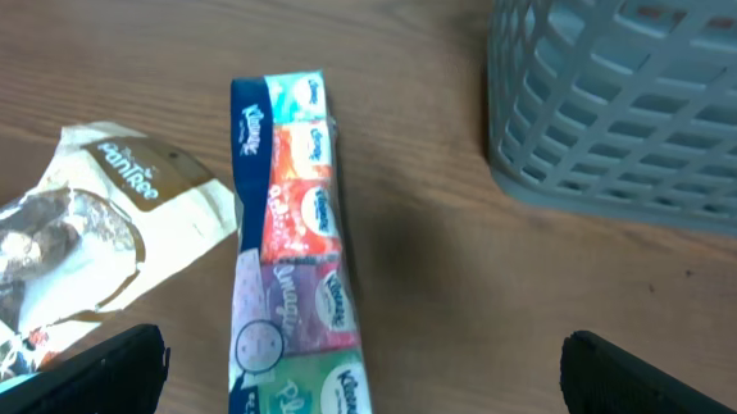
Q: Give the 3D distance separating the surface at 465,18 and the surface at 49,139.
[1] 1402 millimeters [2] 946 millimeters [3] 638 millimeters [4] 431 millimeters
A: 4
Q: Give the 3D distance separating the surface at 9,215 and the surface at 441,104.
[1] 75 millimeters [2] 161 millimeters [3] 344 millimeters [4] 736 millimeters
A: 3
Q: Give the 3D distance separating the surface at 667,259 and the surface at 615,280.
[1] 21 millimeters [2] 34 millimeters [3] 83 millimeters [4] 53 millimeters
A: 4
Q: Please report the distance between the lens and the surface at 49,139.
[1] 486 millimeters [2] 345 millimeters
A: 2
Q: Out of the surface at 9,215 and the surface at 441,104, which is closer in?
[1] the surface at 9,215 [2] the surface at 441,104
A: 1
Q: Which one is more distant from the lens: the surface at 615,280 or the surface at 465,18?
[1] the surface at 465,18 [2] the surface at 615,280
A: 1
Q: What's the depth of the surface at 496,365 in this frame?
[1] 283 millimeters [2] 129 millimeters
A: 1
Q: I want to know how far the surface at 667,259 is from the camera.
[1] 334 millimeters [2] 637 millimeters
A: 1
